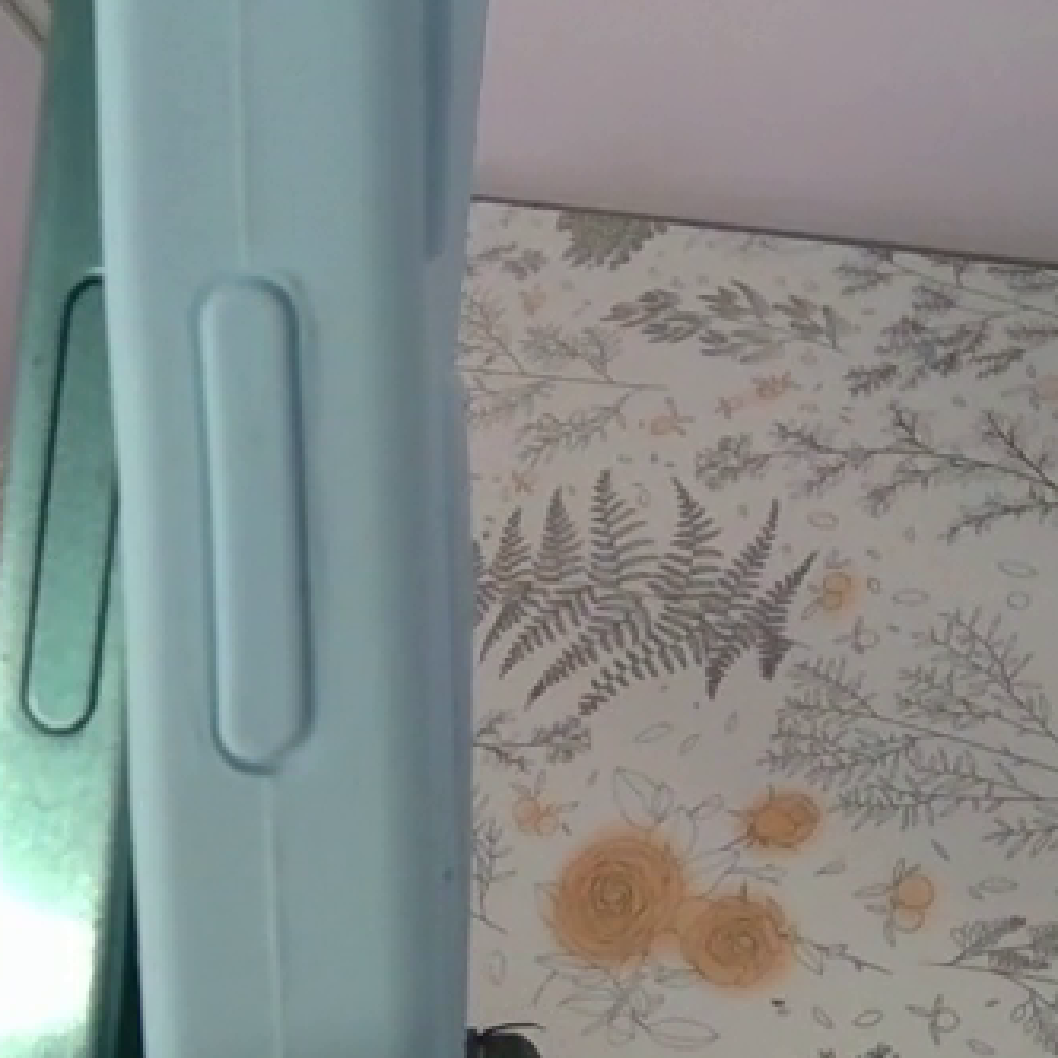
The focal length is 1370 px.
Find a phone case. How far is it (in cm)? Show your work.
Pixel: (290, 656)
Endpoints: (125, 621), (462, 621)
Span in pixels = 462 - 125 = 337 px
True span: about 1.3 cm
Depth = focal length * true span / span in pixels = 1370 * 1.3 / 337 = 5.3 cm
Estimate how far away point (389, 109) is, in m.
0.049
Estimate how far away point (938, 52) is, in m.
0.429
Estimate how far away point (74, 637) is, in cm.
5.7
